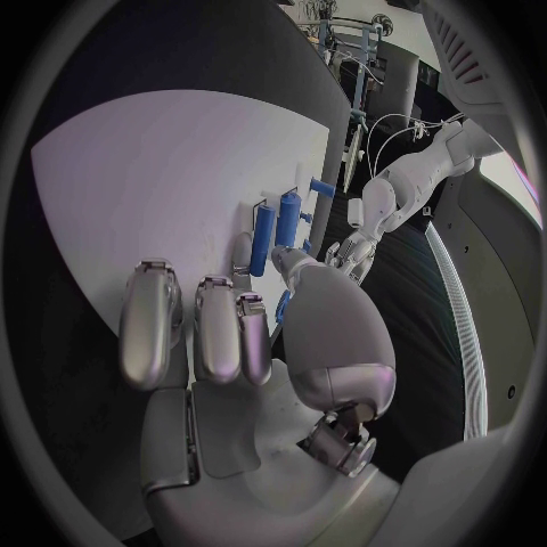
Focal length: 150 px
How far from the camera would you say the point at (405, 218) is?
(A) 15.6 cm
(B) 27.9 cm
(B) 27.9 cm
How far from the camera would you say the point at (282, 173) is?
(A) 15.9 cm
(B) 7.4 cm
(A) 15.9 cm
How far from the camera would you say the point at (305, 186) is?
(A) 7.0 cm
(B) 12.6 cm
(C) 40.7 cm
(D) 22.6 cm
(D) 22.6 cm
